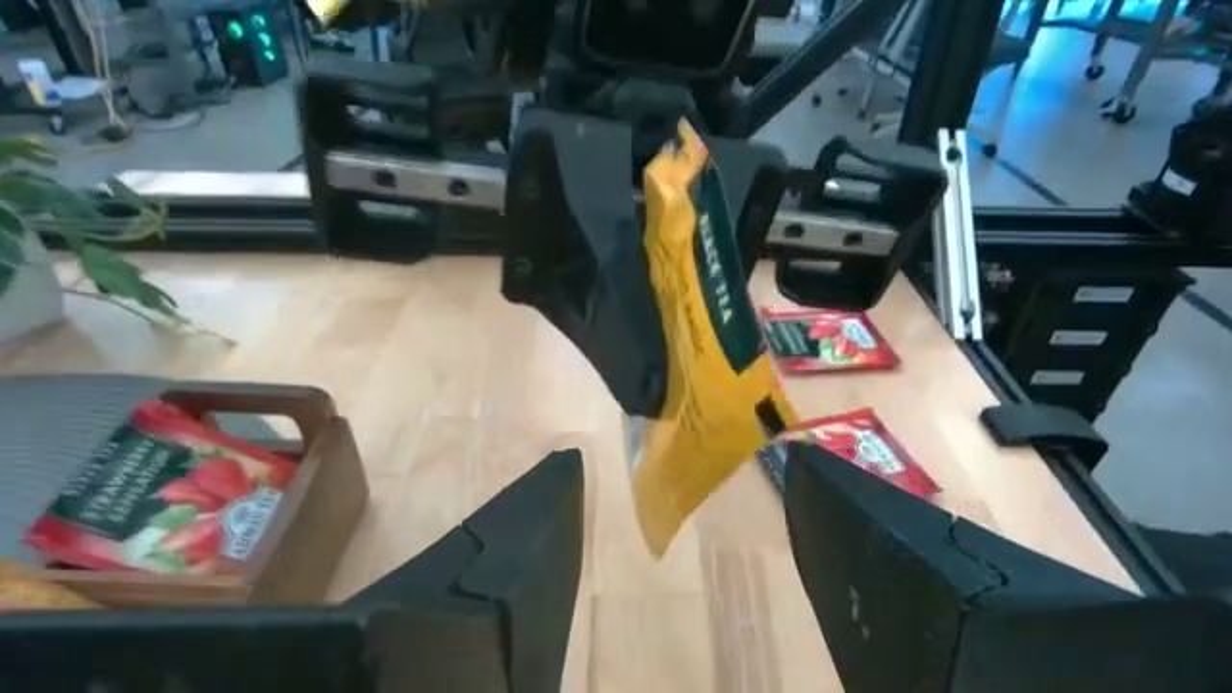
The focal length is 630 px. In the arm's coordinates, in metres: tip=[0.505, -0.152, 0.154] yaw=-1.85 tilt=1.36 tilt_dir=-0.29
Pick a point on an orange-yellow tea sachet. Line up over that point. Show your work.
Orange-yellow tea sachet: pixel (697, 347)
Where the gripper would land: (679, 461)
Error right in the image ≈ 0.001 m
Error up in the image ≈ 0.002 m
Image right, in the arm's axes = (cos(yaw), sin(yaw)) = (cos(-1.85), sin(-1.85)) = (-0.276, -0.961)
Image up, in the arm's axes = (-sin(yaw), cos(yaw)) = (0.961, -0.276)
Move = error right × image right + error up × image up = 0.001 × (-0.276, -0.961) + 0.002 × (0.961, -0.276) = (0.002, -0.002) m
New position = tip + move = (0.505, -0.152) + (0.002, -0.002) = (0.507, -0.154) m
Distance to move = √(0.002² + (-0.002)²) = 0.003 m
Already lined up (within 0.02 m)? 0.003 < 0.02, so yes
